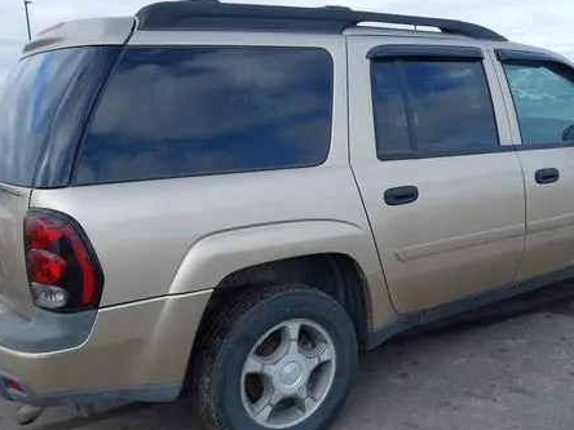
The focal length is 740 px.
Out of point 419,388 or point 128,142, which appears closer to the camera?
point 128,142

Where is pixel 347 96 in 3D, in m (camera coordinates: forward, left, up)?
(3.45, -0.28, 0.55)

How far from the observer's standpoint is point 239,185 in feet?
10.0

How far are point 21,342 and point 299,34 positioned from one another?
1766mm

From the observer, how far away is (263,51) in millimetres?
3261

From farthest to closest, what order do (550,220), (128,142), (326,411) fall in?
(550,220)
(326,411)
(128,142)

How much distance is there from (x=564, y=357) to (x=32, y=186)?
300cm

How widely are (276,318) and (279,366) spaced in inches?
9.8

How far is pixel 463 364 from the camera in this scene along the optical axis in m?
4.13

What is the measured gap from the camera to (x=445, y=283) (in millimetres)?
3796

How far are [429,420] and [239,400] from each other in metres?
0.98

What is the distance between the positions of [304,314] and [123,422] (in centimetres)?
117

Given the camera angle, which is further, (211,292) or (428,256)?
(428,256)

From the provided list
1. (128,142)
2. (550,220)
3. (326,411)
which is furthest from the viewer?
(550,220)

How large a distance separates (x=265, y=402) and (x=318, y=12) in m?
1.82

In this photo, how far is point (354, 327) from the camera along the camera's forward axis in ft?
11.9

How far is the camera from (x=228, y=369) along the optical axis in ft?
10.00

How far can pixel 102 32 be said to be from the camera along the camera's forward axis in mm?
2967

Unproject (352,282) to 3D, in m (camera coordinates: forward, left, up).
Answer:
(3.53, -0.31, -0.32)

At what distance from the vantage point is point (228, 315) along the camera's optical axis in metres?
3.09

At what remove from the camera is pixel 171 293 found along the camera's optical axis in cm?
288

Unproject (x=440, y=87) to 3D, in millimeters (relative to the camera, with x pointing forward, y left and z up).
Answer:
(3842, -802, 671)

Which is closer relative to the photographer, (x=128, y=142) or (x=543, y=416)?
(x=128, y=142)
